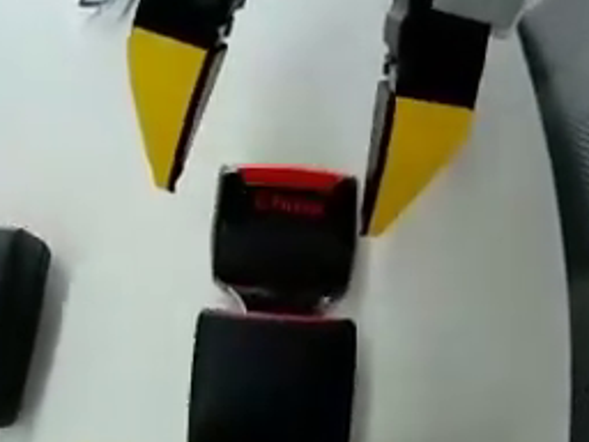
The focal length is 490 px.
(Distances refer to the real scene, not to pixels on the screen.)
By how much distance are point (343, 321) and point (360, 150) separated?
83mm

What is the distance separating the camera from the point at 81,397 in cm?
15.5

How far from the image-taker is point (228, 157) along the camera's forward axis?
0.642 ft

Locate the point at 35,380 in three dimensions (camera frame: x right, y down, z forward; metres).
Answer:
(-0.094, 0.060, 0.156)

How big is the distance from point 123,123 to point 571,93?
22.4cm

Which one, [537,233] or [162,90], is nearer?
[162,90]

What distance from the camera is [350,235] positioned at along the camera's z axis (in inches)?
6.20

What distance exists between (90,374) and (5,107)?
137mm

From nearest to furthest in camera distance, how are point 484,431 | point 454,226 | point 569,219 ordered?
point 484,431
point 454,226
point 569,219

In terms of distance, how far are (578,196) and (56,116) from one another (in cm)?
25.1

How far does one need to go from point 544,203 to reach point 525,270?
1.32 inches

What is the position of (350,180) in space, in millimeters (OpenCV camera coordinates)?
(19, -13, 162)

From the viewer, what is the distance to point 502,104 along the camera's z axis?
0.22 metres

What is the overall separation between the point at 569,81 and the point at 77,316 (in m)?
0.26

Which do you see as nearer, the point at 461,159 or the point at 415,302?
the point at 415,302

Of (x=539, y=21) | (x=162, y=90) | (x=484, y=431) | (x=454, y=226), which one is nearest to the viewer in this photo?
(x=162, y=90)

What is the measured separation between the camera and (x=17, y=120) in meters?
0.20

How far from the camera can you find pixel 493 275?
0.18 meters

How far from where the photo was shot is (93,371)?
0.16m

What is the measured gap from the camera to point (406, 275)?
0.593ft

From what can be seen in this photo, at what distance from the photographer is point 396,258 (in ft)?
0.60

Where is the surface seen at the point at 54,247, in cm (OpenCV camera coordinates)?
(-9.5, 1.1, 17.6)
